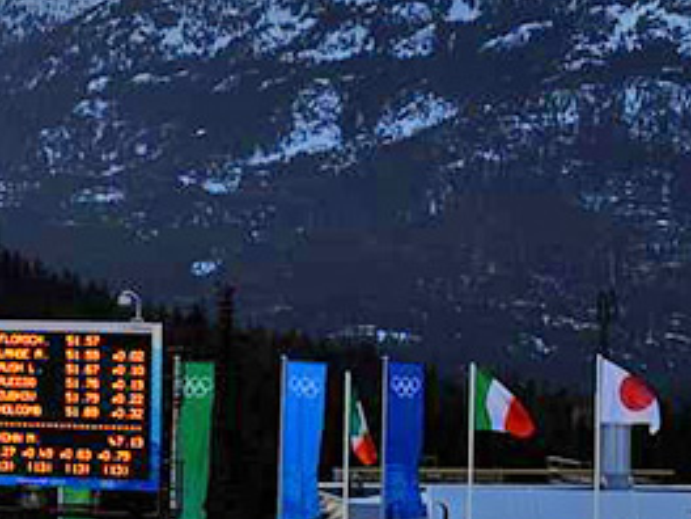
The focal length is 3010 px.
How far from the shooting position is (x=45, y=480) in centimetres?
3601

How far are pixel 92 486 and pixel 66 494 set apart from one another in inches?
258

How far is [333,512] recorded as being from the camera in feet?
232

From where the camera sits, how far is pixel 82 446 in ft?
117

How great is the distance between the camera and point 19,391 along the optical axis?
3589 cm

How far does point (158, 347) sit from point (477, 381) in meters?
8.44

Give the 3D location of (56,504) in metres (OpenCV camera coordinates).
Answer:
(-3.76, 3.18, 39.37)

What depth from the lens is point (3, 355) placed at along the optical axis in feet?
118

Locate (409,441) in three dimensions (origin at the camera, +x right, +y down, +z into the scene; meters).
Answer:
(0.90, 2.55, 42.25)

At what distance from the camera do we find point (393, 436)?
138 feet

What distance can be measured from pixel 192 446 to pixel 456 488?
31.4m

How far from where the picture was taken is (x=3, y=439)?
3600cm

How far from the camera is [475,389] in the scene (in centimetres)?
4258

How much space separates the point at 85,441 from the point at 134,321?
2.27 meters

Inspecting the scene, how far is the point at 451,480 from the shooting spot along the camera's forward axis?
75.3 metres

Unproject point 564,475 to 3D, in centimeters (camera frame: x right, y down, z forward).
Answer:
(570, 563, 7839)
